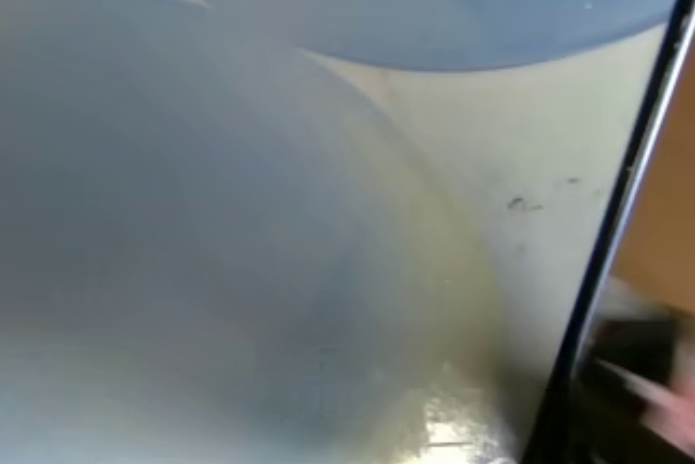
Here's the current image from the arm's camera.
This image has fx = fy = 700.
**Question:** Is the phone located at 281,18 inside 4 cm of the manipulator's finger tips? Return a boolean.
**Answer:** False

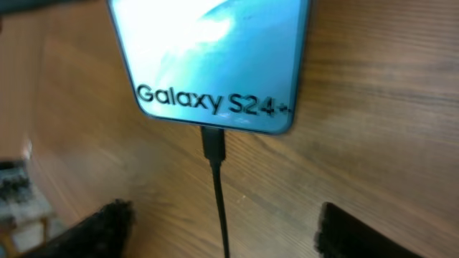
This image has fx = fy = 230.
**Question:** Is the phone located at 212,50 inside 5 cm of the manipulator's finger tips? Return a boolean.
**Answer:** False

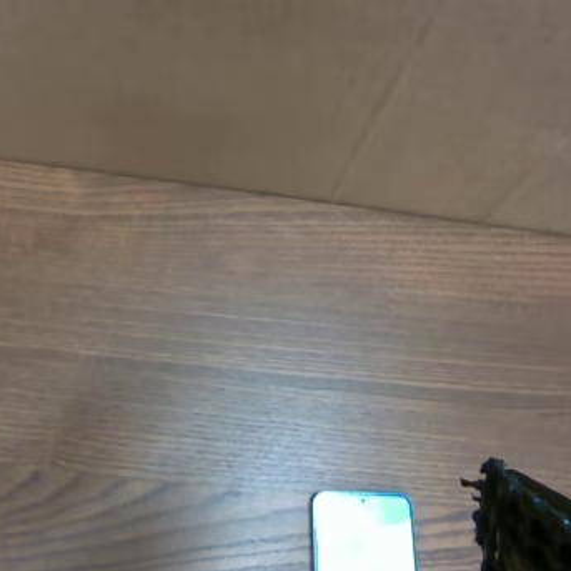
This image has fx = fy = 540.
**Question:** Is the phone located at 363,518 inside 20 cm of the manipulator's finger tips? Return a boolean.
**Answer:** False

